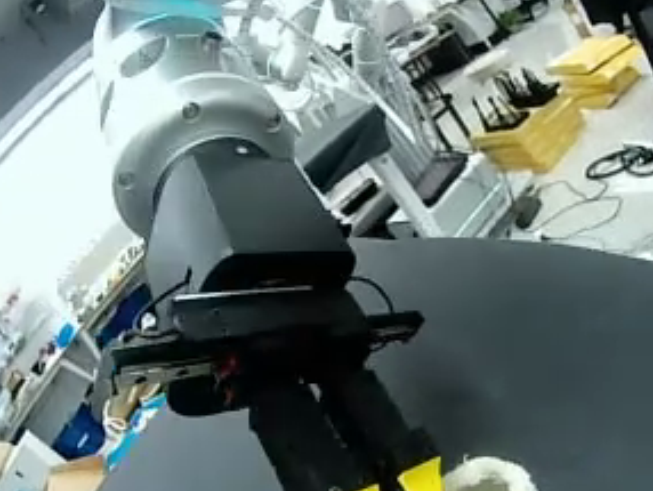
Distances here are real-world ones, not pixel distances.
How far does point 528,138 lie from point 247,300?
211.6 centimetres

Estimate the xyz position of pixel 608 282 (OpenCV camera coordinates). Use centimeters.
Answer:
(15.9, 1.5, 24.2)

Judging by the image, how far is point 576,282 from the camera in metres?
0.261

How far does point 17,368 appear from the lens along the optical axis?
4.216m

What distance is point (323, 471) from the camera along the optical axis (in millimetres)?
133

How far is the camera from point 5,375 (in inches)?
161.02

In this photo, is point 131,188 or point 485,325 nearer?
point 131,188

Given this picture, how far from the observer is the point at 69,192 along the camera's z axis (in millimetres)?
4447

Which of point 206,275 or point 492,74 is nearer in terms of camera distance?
point 206,275

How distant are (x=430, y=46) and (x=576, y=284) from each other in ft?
7.451

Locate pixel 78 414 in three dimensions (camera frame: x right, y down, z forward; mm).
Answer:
(-2244, 1328, 3683)

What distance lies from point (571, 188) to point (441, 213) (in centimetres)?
61.0

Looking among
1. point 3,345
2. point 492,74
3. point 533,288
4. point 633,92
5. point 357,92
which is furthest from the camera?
point 3,345

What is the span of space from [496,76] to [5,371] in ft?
16.531

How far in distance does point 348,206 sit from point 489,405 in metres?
2.105

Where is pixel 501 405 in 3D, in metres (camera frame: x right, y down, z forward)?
(0.090, 0.081, 0.227)

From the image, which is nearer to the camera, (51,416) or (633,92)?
(633,92)

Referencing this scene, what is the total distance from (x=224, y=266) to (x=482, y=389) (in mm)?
163

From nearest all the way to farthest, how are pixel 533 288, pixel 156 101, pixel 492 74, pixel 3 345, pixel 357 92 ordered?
pixel 156 101 → pixel 533 288 → pixel 357 92 → pixel 492 74 → pixel 3 345

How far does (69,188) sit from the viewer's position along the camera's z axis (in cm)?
444.2

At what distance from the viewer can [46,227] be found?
14.349 ft

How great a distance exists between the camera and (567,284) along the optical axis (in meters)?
0.264

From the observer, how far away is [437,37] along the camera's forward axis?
227.8 cm
